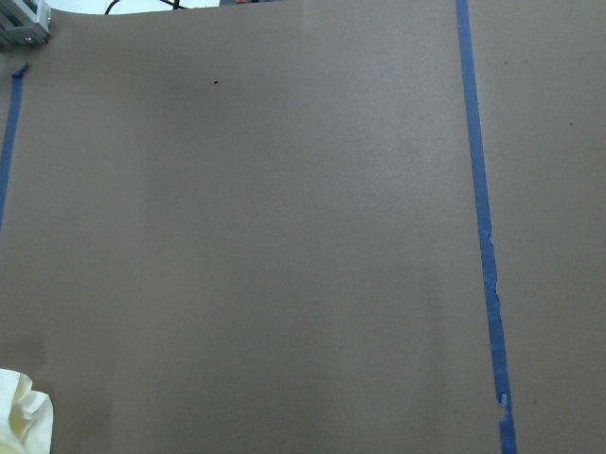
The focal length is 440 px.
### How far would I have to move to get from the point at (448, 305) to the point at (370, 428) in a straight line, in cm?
10.4 centimetres

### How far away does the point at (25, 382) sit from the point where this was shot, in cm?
33.0 centimetres

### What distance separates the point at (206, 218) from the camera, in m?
0.354 metres

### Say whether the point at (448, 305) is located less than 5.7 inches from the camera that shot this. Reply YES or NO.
NO

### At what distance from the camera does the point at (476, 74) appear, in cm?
36.4 centimetres

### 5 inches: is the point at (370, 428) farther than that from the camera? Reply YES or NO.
YES

